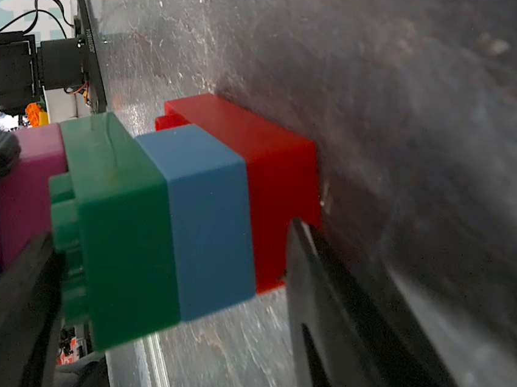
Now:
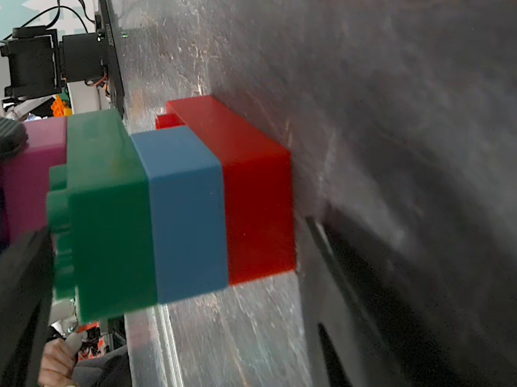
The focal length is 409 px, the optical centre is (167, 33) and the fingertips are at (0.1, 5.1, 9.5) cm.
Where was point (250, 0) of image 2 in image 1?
[277, 45]
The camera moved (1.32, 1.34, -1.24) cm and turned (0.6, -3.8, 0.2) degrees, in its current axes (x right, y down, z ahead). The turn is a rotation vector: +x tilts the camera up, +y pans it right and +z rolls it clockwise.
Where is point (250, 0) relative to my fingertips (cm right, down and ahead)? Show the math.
Same point in image 1: (277, 45)
Lens distortion: small
With the camera's turn undone = (277, 45) rotated by (-0.6, 3.8, -0.2) degrees = (307, 49)
Disparity in x = 307 − 250 = 57 px
Pixels from centre = 307 − 167 = 140 px
Depth = (focal length × move right − pixels from centre × move ahead) ÷ disparity = (409 × 1.32 − 140 × (-1.24)) ÷ 57 = (539.88 − (-173.6)) ÷ 57 = 713.48 ÷ 57 = 12.5 cm
Right of the camera = (x − centre x) × depth ÷ focal length = (250 − 167) × 12.5 ÷ 409 = 2.5 cm
Down from the camera = (y − centre y) × depth ÷ focal length = (0 − 33) × 12.5 ÷ 409 = -1.0 cm
From the fingertips = (right, down, depth) − fingertips = (2.5, -1.0, 12.5) − (0.1, 5.1, 9.5) = (2.4, -6.1, 3.0) cm
If I closed now, would that point be between the fingertips? no
